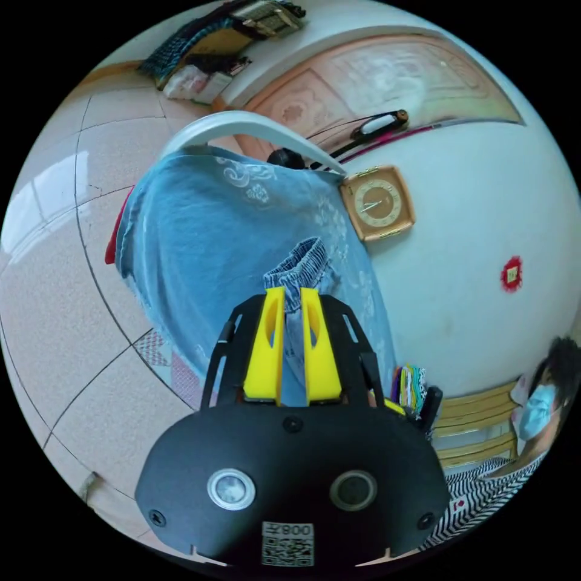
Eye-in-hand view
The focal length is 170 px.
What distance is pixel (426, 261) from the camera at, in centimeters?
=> 103.4
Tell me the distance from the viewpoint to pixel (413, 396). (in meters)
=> 1.095
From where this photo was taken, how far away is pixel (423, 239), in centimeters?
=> 97.4
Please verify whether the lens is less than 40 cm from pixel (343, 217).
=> No.
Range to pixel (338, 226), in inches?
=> 32.4
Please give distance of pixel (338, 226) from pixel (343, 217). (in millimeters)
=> 177
